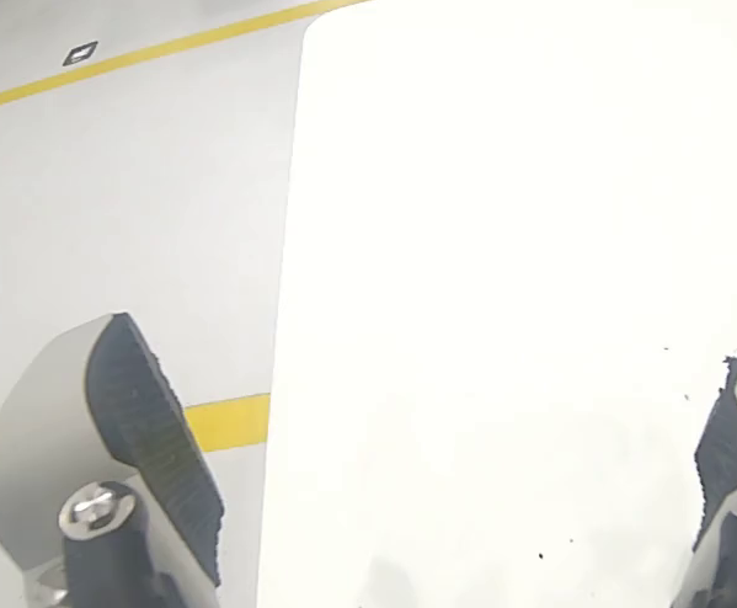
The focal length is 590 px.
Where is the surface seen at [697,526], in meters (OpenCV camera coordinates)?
(0.119, 0.081, 0.195)

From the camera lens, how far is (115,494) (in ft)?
0.284

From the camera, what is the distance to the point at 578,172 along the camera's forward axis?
1.005 feet

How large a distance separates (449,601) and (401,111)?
286 mm

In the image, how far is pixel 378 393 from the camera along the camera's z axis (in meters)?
0.269

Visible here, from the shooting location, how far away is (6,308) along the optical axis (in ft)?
5.052

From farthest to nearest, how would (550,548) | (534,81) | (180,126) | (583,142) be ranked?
(180,126) > (534,81) > (583,142) > (550,548)

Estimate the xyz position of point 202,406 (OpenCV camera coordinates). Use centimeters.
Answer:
(-31.3, 19.5, 115.7)

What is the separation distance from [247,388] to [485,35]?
88.1 cm

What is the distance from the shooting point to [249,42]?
2021 mm

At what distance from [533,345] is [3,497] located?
0.681 feet

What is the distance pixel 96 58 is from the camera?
7.453 ft

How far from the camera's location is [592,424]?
0.228 meters

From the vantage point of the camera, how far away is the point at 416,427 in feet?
0.829

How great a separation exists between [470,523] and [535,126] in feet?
0.745

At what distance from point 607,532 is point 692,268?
12.7 centimetres

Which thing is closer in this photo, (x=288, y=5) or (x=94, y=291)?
(x=94, y=291)

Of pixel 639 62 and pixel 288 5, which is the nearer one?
pixel 639 62

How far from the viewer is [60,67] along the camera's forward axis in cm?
231.8

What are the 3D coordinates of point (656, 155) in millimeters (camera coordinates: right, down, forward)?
(151, -79, 296)

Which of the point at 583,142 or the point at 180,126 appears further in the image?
the point at 180,126

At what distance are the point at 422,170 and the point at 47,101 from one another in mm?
2237

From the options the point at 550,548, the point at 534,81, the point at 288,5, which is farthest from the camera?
the point at 288,5
